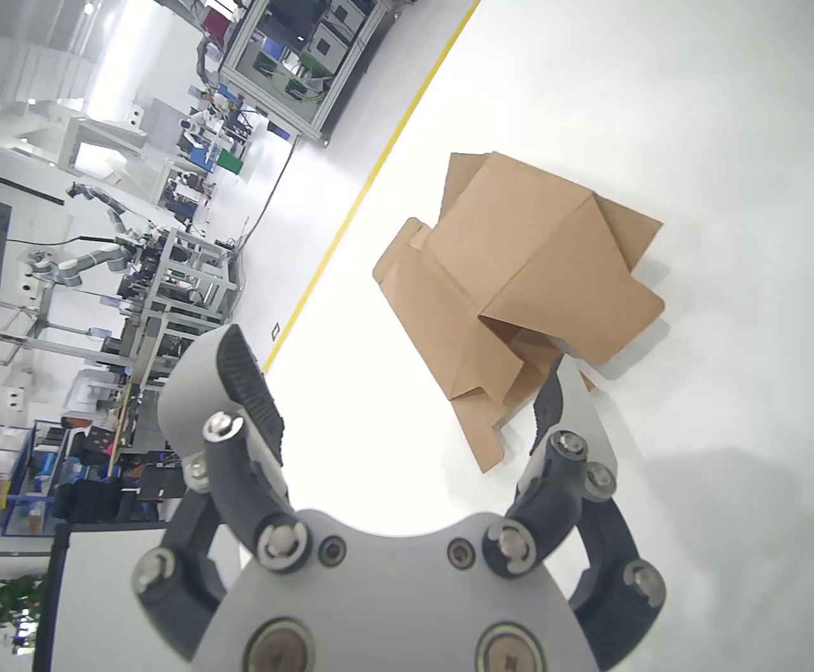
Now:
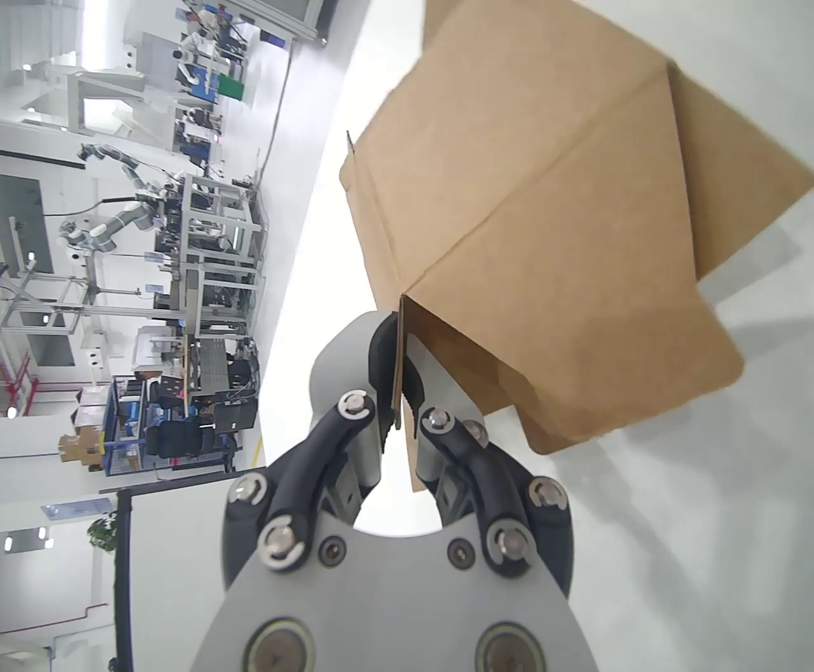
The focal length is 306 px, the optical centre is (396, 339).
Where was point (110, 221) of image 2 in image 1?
[82, 257]
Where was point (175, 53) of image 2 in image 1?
[183, 123]
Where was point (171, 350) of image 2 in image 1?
[109, 398]
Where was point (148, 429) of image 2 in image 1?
[60, 486]
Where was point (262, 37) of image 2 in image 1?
[269, 127]
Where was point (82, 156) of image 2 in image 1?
[71, 193]
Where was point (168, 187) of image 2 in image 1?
[146, 236]
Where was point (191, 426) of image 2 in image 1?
[109, 488]
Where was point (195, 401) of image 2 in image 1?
[121, 460]
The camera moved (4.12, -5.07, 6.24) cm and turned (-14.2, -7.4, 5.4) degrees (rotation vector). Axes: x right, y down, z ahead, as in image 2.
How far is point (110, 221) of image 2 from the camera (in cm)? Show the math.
Match in image 1: (82, 257)
Lens distortion: too large to triangulate
Depth by eye ≈ 255.5 cm
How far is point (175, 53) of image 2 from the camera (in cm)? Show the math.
Match in image 1: (183, 123)
Lens distortion: too large to triangulate
Depth by eye ≈ 525.6 cm
